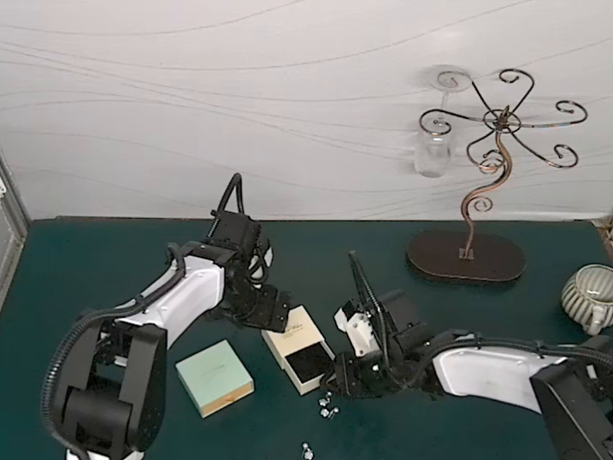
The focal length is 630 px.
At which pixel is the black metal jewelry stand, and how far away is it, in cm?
(465, 256), 116.9 cm
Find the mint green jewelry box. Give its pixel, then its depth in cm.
(216, 376), 97.7 cm
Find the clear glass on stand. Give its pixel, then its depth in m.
(433, 139), 1.054 m
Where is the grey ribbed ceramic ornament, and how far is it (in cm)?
(596, 294), 111.1 cm
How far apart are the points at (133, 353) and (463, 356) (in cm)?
35.8
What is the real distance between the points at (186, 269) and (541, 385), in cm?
40.1
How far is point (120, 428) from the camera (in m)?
0.597
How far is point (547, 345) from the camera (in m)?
0.604
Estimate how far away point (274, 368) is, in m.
1.030
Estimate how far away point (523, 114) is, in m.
0.970
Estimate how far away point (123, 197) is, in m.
1.227
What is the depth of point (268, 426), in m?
0.976
